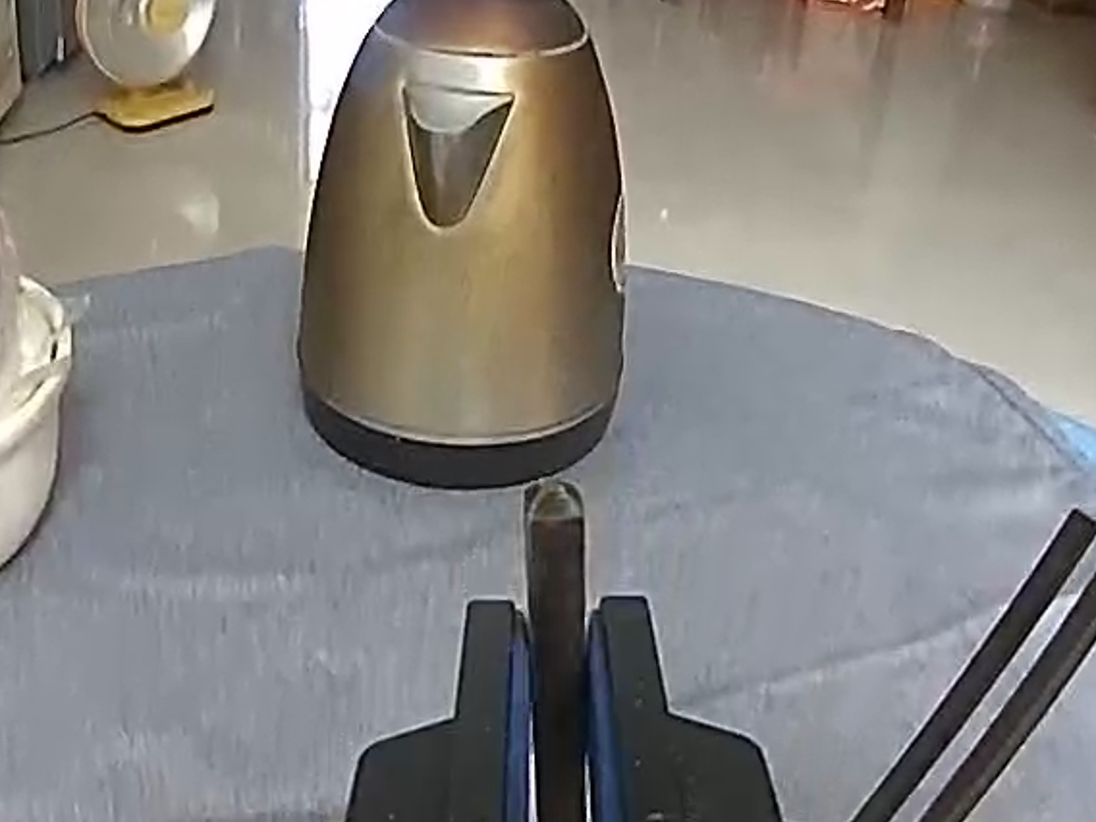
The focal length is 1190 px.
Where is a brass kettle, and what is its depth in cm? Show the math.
Pixel: (467, 193)
Edges: (313, 204), (620, 215)
Size in the image = √((620 - 313)² + (215 - 204)²) = 307 px
Real size ≈ 13.5 cm
Distance = focal length × real size / size in the image = 1190 × 13.5 / 307 = 52.3 cm
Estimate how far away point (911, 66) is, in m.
3.445
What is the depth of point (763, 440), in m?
0.591
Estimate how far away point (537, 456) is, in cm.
54.0
